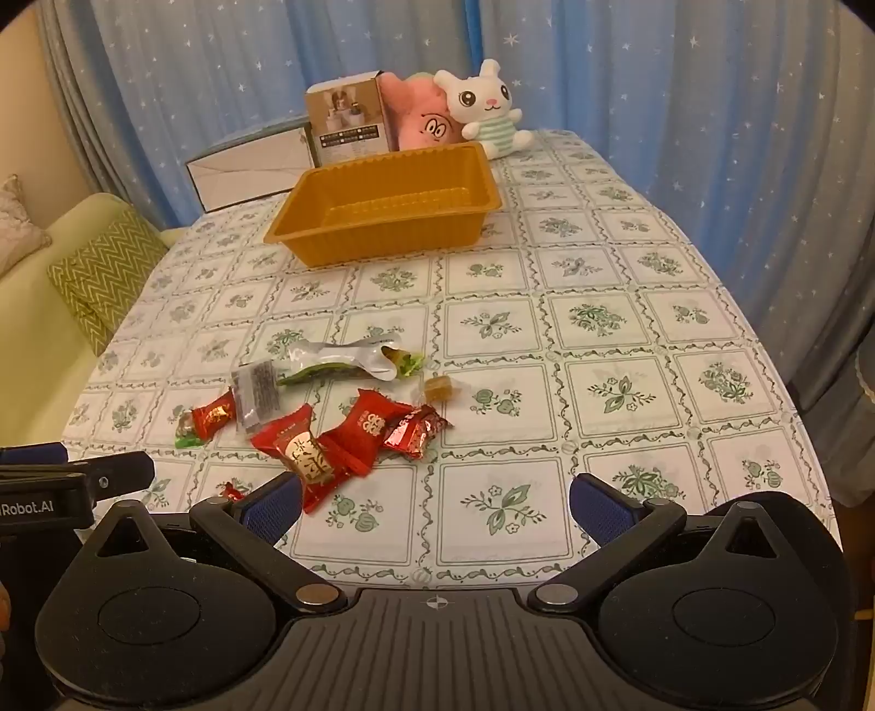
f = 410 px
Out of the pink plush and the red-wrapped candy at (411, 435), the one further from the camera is the pink plush.
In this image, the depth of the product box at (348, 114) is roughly 24 inches.
